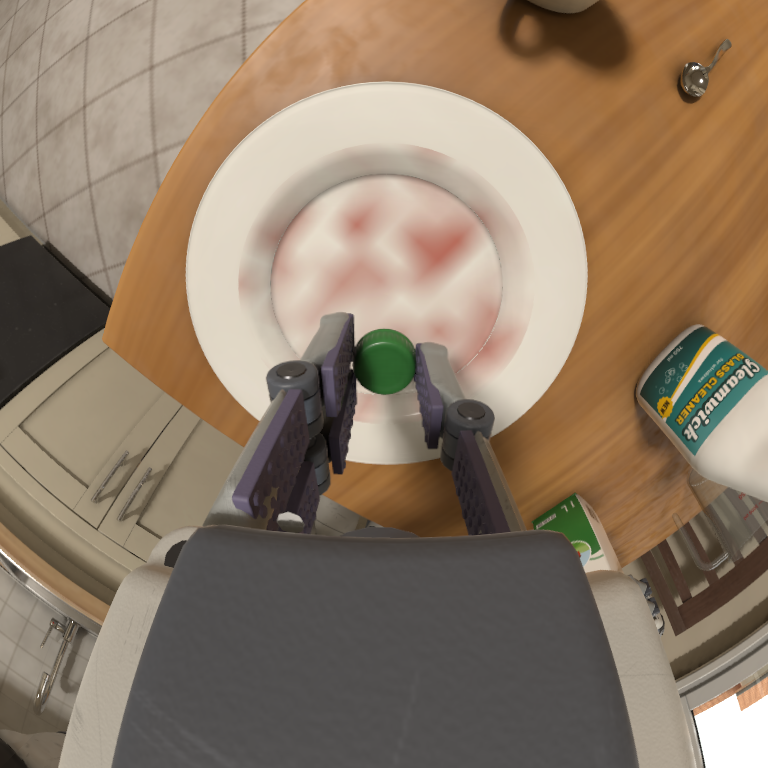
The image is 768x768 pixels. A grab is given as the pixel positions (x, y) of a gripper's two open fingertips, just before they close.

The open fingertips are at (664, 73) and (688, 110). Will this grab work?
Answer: No

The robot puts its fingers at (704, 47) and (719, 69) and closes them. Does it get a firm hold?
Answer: Yes

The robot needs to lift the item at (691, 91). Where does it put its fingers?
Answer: [[696, 52], [713, 79]]

